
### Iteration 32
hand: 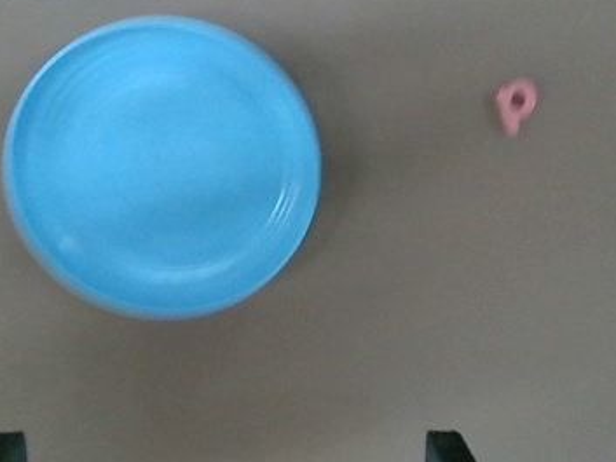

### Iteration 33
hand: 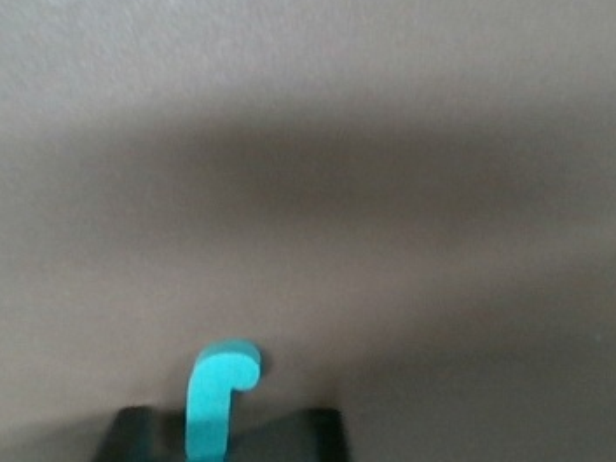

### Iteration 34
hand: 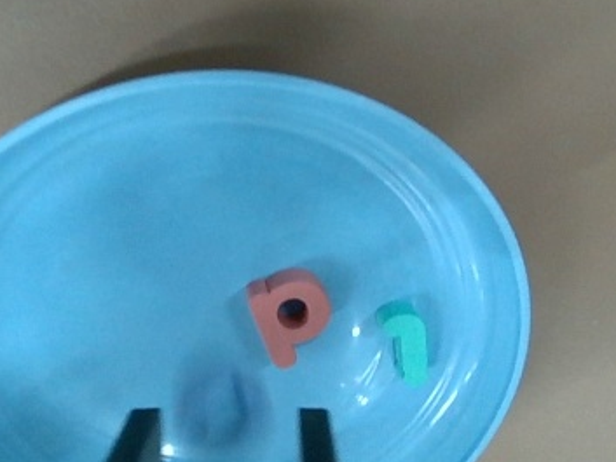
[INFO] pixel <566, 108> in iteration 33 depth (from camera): 0.145 m
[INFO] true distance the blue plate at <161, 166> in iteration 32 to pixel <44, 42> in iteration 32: 0.107 m
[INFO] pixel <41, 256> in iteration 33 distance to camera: 0.147 m
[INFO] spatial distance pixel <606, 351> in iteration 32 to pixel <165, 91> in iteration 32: 0.392 m
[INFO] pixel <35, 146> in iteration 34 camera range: 0.177 m
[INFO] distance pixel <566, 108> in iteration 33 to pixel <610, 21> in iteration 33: 0.020 m
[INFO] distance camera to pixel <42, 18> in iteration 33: 0.135 m
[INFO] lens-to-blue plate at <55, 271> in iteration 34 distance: 0.206 m
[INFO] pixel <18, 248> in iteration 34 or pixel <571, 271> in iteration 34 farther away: Pixel <571, 271> in iteration 34
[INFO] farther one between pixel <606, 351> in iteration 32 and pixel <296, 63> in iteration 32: Pixel <606, 351> in iteration 32
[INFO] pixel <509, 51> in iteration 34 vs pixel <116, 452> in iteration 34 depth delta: 0.069 m
